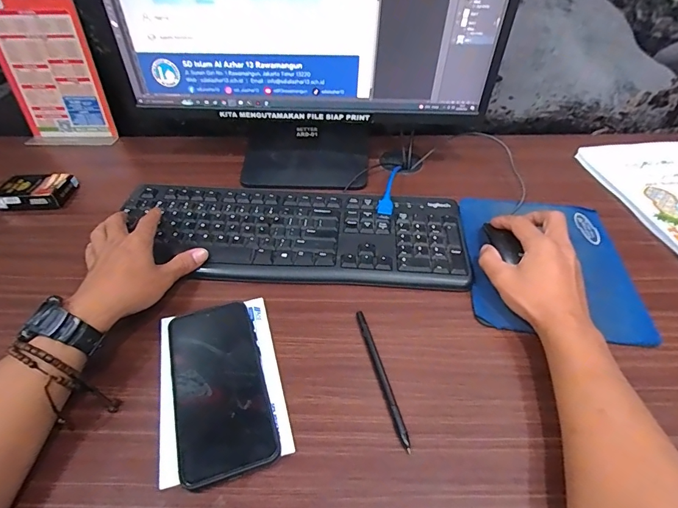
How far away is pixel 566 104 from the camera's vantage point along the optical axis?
69.0 centimetres

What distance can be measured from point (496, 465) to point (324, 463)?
5.41 inches

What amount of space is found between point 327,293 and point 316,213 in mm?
119

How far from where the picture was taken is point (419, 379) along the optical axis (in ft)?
1.221

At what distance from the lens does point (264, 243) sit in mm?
464

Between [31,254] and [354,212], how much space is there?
41.6 cm

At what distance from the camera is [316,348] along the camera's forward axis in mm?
390

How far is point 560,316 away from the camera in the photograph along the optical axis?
14.29 inches

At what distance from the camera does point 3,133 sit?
0.748 m

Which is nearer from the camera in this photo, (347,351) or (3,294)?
(347,351)

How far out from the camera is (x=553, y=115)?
0.703 meters

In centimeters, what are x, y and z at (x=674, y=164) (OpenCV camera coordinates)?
(49.6, -13.3, 61.5)

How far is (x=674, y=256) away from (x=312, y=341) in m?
0.439

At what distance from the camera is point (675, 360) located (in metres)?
0.390

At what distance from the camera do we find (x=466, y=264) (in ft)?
1.474

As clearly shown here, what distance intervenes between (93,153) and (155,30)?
25.7 centimetres

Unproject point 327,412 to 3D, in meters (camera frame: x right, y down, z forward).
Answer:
(-0.012, 0.140, 0.346)

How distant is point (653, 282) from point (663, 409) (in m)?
0.161

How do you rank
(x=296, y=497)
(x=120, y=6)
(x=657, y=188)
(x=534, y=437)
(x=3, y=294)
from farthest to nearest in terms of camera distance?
(x=657, y=188), (x=120, y=6), (x=3, y=294), (x=534, y=437), (x=296, y=497)

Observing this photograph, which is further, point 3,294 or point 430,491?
point 3,294

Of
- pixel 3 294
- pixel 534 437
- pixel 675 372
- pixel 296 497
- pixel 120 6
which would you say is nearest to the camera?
pixel 296 497

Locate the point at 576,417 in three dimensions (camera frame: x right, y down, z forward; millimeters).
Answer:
(178, 124, 307)
